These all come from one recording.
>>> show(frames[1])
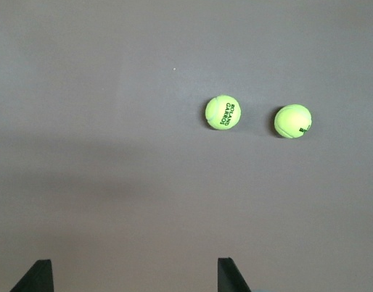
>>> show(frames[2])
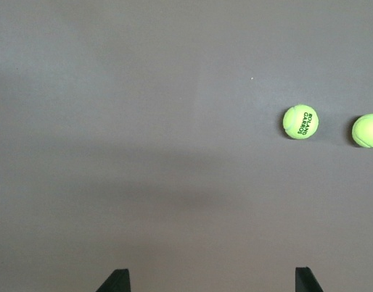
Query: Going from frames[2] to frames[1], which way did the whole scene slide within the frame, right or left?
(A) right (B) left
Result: (B)
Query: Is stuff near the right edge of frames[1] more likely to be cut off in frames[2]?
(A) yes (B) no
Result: (A)
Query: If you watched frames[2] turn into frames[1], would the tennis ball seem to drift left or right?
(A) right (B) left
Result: (B)
